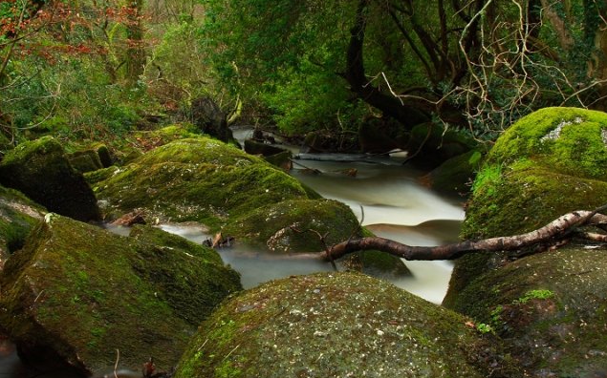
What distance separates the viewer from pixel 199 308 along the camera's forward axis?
3.63m

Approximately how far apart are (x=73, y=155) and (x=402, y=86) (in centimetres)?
889

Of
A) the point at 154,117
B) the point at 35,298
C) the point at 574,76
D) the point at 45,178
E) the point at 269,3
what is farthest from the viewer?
the point at 154,117

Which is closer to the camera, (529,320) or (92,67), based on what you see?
(529,320)

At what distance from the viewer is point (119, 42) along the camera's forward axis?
1712cm

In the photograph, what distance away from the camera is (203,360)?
2.32 m

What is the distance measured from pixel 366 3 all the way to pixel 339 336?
1024 cm

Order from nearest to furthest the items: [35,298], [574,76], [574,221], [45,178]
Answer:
[35,298] < [574,221] < [45,178] < [574,76]

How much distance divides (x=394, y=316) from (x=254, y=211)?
369cm

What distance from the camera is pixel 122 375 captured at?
284cm

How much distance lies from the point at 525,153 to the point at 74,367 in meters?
3.78

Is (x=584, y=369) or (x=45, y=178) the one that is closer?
(x=584, y=369)

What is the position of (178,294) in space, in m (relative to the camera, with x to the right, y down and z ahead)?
(-0.80, 0.68, 3.62)

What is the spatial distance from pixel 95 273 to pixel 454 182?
8368 mm

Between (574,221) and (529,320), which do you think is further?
(574,221)

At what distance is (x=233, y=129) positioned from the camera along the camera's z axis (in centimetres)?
2065

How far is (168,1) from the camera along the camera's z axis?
76.8 feet

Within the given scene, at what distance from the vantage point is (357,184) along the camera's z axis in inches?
452

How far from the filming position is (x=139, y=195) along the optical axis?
6.86 m

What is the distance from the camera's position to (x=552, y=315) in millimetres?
3087

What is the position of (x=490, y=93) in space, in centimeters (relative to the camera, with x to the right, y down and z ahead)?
(291, -149, 901)

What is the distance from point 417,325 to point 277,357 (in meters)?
0.59

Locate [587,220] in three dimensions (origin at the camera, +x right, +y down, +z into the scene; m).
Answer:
(1.84, 0.20, 3.75)
